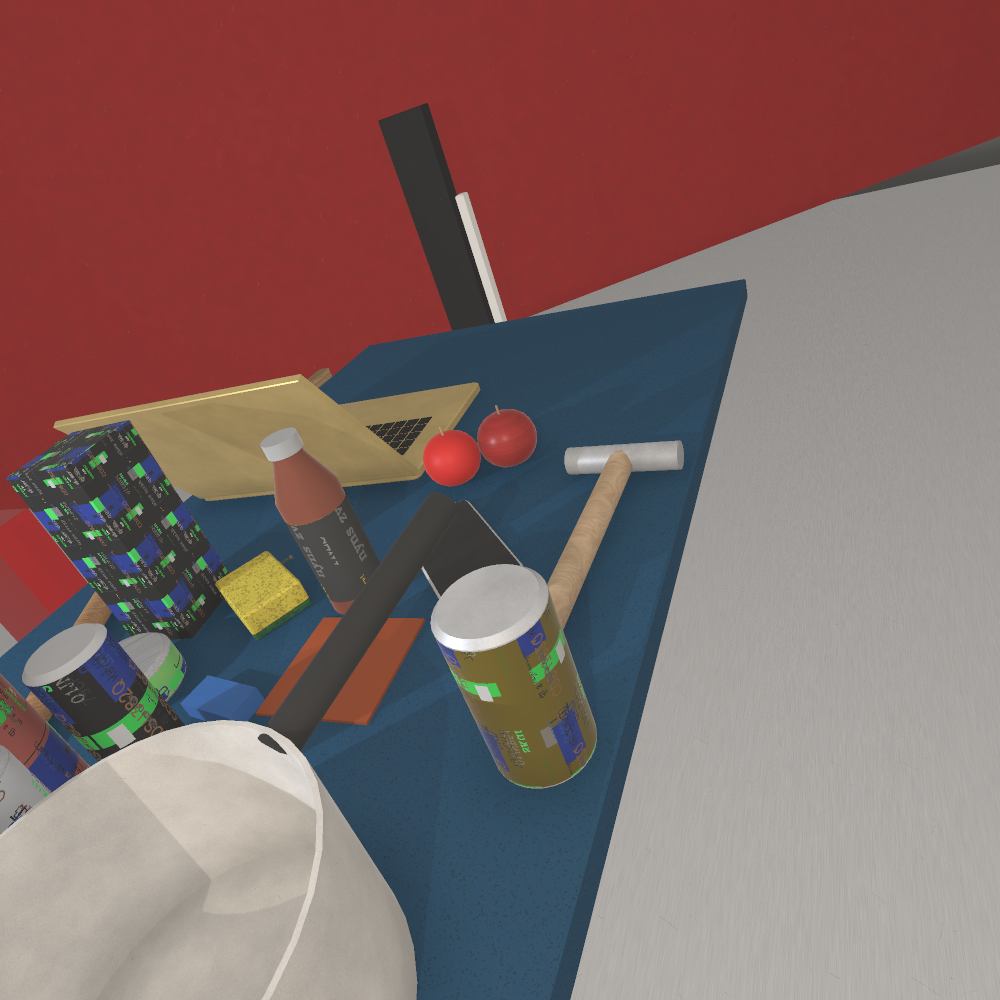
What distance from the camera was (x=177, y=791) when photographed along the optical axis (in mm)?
383

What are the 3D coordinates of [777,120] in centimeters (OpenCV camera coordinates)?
(156.5, -214.0, 388.1)

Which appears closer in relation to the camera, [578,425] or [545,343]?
[578,425]

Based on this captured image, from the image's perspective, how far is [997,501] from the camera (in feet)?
5.562

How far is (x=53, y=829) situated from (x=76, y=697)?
0.294 feet

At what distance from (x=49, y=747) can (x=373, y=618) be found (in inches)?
9.71

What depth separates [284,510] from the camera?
1.808 ft

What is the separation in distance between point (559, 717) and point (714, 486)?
6.048ft

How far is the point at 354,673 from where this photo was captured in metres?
0.534

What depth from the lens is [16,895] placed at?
0.343 meters

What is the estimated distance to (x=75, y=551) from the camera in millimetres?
613

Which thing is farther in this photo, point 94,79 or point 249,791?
point 94,79

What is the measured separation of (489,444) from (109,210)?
3533 millimetres

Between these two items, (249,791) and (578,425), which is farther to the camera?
(578,425)

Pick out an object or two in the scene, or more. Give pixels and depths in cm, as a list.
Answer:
- block (222, 700): 53.5 cm

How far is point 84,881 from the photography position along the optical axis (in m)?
0.369

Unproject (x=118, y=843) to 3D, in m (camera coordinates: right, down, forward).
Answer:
(-0.210, 0.189, 0.378)

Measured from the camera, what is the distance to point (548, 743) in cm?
38.0
